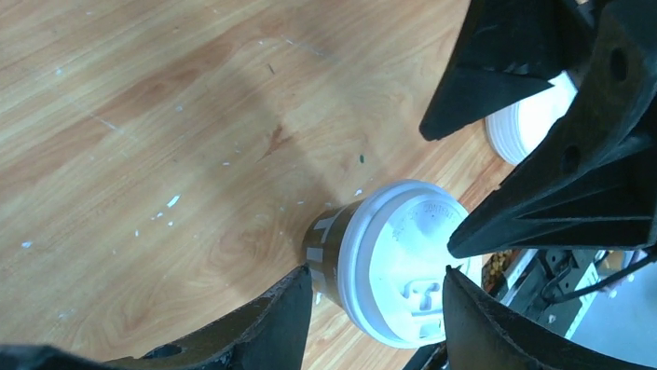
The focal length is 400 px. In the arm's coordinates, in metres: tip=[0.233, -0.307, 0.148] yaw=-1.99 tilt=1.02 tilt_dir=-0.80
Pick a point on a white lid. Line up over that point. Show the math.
White lid: pixel (394, 258)
Spot straight below the gripper: (267, 256)
Error right in the picture: about 0.029 m
Error up in the picture: about 0.004 m
Picture right, in the arm's axes = (cos(yaw), sin(yaw)) = (cos(-1.99), sin(-1.99)) = (-0.407, -0.913)
Picture up, in the arm's axes = (-sin(yaw), cos(yaw)) = (0.913, -0.407)
Move = error right * picture right + error up * picture up = 0.029 * (-0.407, -0.913) + 0.004 * (0.913, -0.407) = (-0.008, -0.028) m
New position = tip + move = (0.233, -0.307) + (-0.008, -0.028) = (0.225, -0.335) m
Length of the move = sqrt((-0.008)^2 + (-0.028)^2) = 0.029 m
Lined up already (within 0.02 m)? 0.029 >= 0.02, so no
